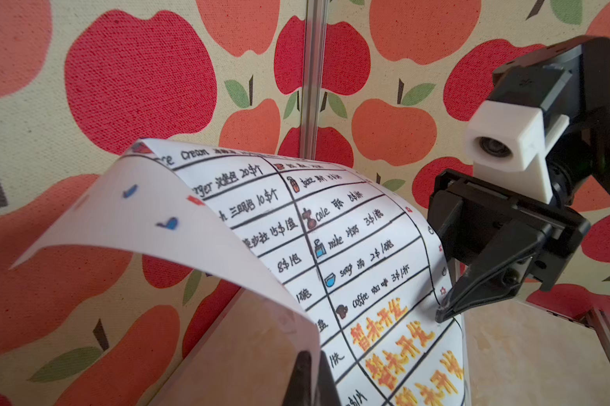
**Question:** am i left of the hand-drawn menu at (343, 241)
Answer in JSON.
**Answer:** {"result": true}

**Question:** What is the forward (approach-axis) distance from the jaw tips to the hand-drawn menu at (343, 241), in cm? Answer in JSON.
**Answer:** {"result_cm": 6.9}

